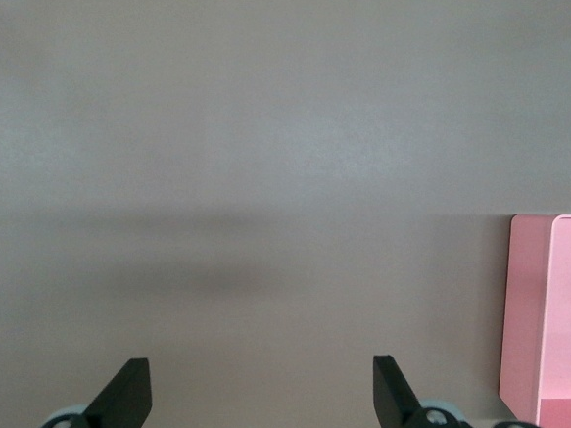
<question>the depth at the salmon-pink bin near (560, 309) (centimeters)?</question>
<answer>58</answer>
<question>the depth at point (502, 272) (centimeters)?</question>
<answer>58</answer>
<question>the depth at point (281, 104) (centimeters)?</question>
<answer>55</answer>
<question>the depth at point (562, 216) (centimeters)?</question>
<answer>48</answer>
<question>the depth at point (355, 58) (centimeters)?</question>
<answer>55</answer>
